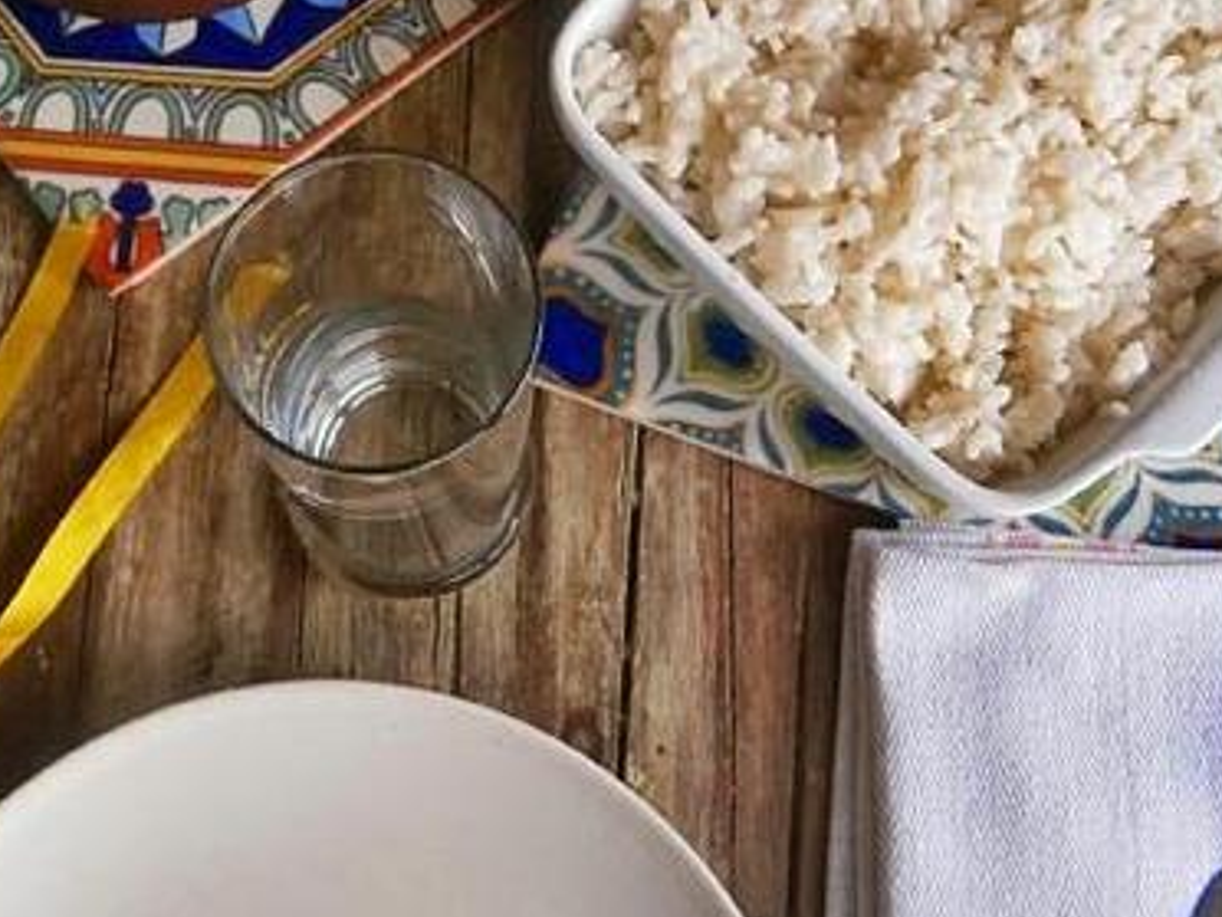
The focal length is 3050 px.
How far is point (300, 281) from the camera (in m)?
0.743
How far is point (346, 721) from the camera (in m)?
0.697
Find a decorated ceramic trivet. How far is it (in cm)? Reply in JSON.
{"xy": [790, 432], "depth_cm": 75.6}
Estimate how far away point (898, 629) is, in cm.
72.7
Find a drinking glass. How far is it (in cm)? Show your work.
Pixel: (382, 363)
Edge pixels: (339, 159), (431, 589)
Apparent size = sqrt((431 - 339)**2 + (589 - 159)**2) = 440 px
True size ~ 10.7 cm
Depth = focal length * true size / apparent size = 3050 * 10.7 / 440 = 74.2 cm
